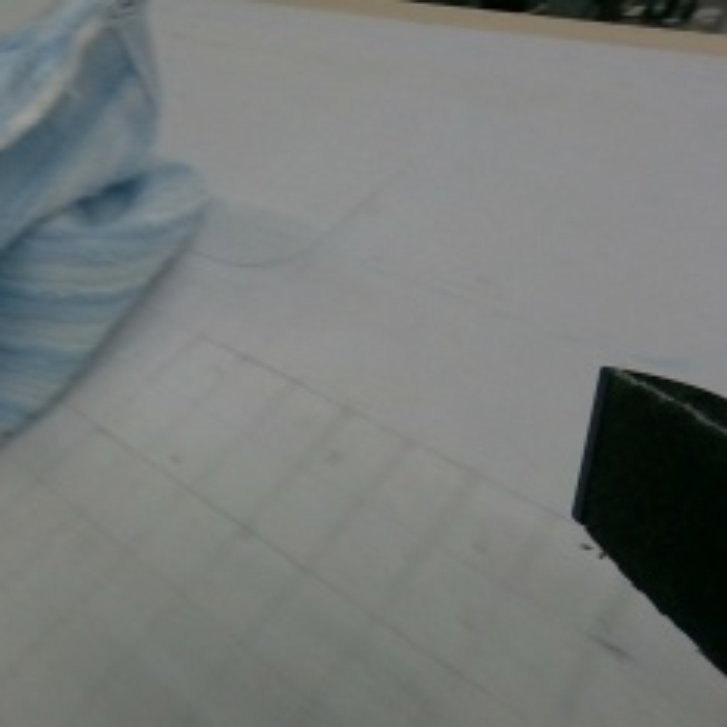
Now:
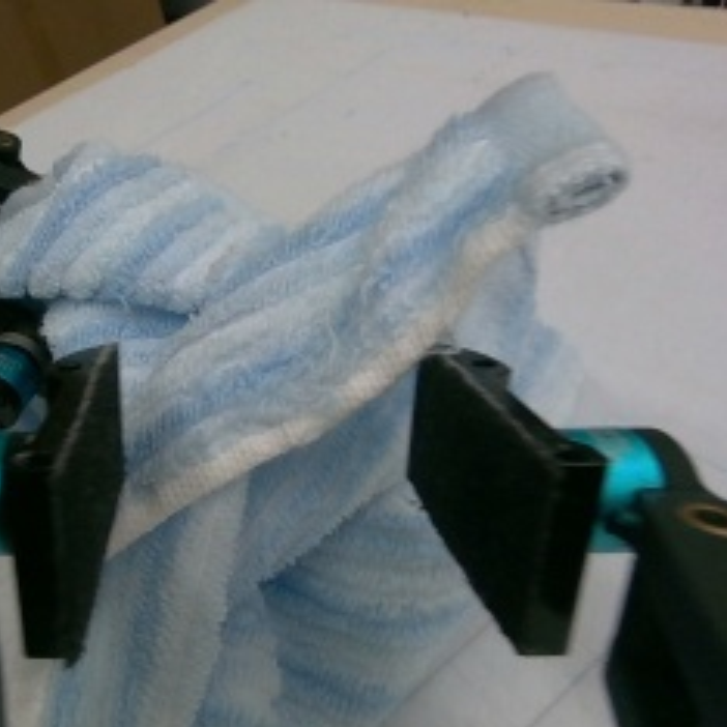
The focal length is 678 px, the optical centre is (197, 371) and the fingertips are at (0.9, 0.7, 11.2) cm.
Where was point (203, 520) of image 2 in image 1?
out of view
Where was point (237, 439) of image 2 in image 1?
out of view
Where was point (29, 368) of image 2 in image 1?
out of view
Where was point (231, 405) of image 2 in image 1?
out of view
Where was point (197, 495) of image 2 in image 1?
out of view
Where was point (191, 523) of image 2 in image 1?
out of view
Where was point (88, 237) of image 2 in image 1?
out of view
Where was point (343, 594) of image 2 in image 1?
[31, 287]
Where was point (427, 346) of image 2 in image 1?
[59, 93]
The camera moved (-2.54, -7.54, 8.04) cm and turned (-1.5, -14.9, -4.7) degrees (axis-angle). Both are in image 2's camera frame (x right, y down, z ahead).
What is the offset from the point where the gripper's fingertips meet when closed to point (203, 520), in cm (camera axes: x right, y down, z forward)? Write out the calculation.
Same point in image 1: out of view, so can't triangulate
Estimated depth ≈ 12.2 cm
Right of the camera = (x − centre x) × depth / focal length = (203 − 197) × 12.2 / 678 = 0.1 cm
Down from the camera = (y − centre y) × depth / focal length = (520 − 371) × 12.2 / 678 = 2.7 cm
Offset = (right, down, depth) − fingertips = (0.1, 2.7, 12.2) − (0.9, 0.7, 11.2) = (-0.8, 2.0, 1.0) cm
Between the fingers? no
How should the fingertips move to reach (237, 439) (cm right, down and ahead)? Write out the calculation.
Same point in image 1: out of view, so can't triangulate
Estimated depth ≈ 11.9 cm
Right of the camera = (x − centre x) × depth / focal length = (237 − 197) × 11.9 / 678 = 0.7 cm
Down from the camera = (y − centre y) × depth / focal length = (439 − 371) × 11.9 / 678 = 1.2 cm
Offset = (right, down, depth) − fingertips = (0.7, 1.2, 11.9) − (0.9, 0.7, 11.2) = (-0.2, 0.5, 0.7) cm
Between the fingers? yes
